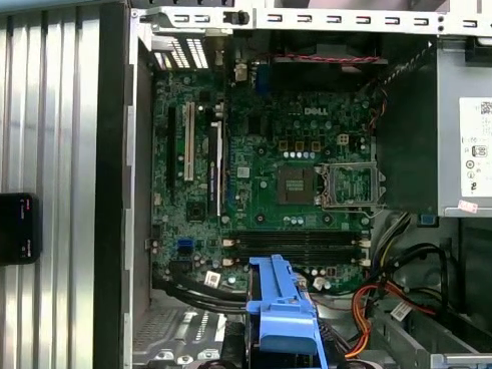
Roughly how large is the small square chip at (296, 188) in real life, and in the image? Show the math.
True span ≈ 4.1 cm
Edge pixels: (296, 166), (296, 204)
Span in pixels = 204 − 166 = 38 px
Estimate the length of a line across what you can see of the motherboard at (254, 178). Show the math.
True span ≈ 24.7 cm
Edge pixels: (154, 177), (379, 181)
Span in pixels = √((379 − 154)² + (181 − 177)²) = 225 px
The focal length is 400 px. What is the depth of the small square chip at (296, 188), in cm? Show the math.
Depth = focal length × true span / span in pixels = 400 × 4.1 / 38 = 43.2 cm
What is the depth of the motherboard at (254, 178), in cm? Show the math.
Depth = focal length × true span / span in pixels = 400 × 24.7 / 225 = 43.9 cm
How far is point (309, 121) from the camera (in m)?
0.447
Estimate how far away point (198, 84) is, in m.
0.444
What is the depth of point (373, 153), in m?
0.450
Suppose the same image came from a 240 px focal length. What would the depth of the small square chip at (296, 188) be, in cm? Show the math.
Depth = focal length × true span / span in pixels = 240 × 4.1 / 38 = 25.9 cm
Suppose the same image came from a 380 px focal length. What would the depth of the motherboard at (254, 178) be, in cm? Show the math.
Depth = focal length × true span / span in pixels = 380 × 24.7 / 225 = 41.7 cm
